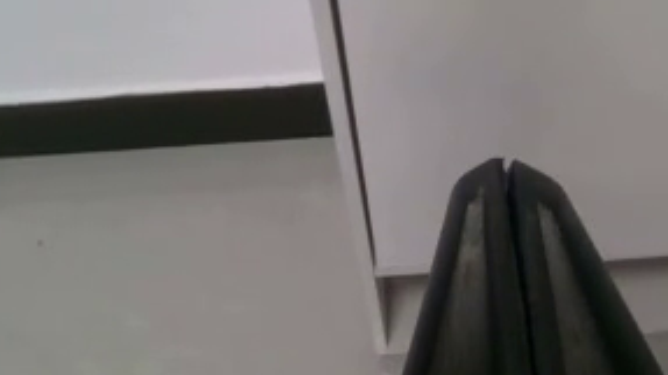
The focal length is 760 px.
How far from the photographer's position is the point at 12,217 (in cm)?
68.5

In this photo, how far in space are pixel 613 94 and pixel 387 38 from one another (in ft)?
0.373

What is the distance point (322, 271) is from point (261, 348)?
7.8cm

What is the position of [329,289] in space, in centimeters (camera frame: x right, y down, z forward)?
(-0.3, 8.1, 60.8)

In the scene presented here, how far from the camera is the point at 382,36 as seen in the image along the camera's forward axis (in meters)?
0.328

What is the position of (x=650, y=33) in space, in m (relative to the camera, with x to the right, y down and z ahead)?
(0.139, -0.068, 0.324)

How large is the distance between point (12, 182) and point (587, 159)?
52.0cm

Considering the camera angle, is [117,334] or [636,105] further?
[117,334]

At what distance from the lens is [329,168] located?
682 millimetres

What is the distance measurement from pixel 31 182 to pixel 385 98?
0.453 meters

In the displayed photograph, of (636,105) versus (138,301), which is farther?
(138,301)

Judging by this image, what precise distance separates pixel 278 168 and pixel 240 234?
0.072m

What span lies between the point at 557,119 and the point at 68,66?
17.11 inches

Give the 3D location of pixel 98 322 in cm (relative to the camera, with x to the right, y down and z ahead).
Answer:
(-17.9, 10.5, 61.4)

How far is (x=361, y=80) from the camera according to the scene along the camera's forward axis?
0.347 meters

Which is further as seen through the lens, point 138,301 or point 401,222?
point 138,301

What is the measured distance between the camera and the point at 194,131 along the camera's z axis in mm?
697

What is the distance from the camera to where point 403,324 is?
56.3 centimetres

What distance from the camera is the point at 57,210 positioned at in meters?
0.685

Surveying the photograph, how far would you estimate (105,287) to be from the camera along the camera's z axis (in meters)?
0.632

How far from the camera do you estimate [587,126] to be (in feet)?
1.211
